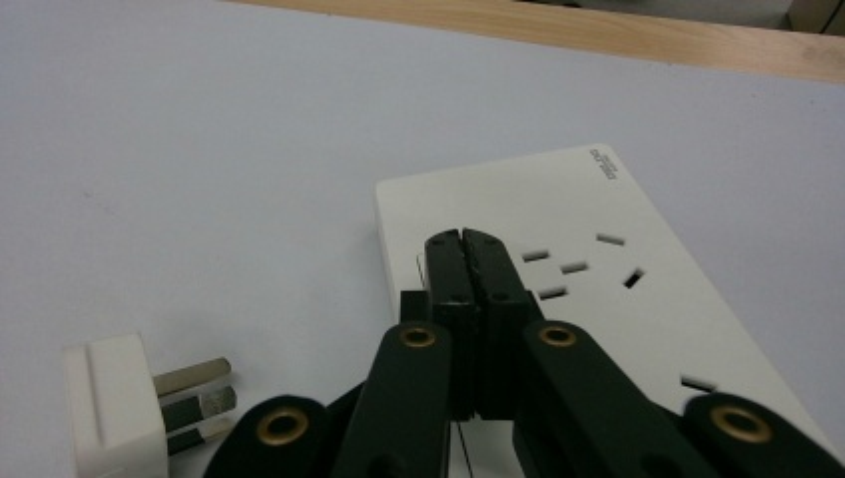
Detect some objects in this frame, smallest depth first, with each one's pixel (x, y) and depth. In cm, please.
white power plug: [120, 427], 9.0 cm
white power strip: [594, 253], 12.3 cm

